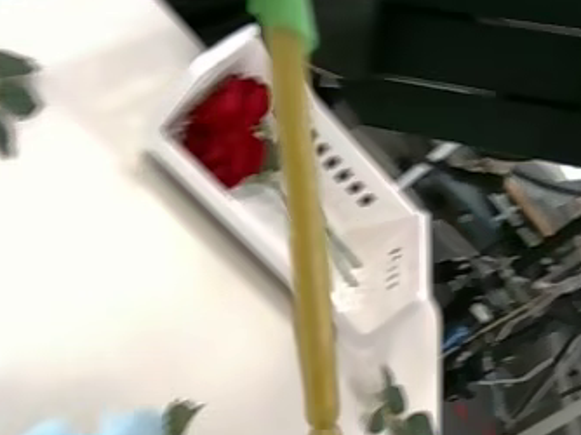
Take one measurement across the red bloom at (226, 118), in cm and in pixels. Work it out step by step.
Actual size ≈ 9.5 cm
Endpoints: (206, 98), (265, 157)
Size in pixels = √((265 - 206)² + (157 - 98)²) = 83 px
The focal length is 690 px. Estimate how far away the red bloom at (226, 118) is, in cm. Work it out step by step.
Distance from the camera = focal length × actual size / size in pixels = 690 × 9.5 / 83 = 79.0 cm
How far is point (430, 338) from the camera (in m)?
1.075
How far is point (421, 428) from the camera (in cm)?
85.3
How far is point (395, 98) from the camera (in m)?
0.264
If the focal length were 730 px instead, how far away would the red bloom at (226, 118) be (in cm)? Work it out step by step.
Distance from the camera = focal length × actual size / size in pixels = 730 × 9.5 / 83 = 83.6 cm
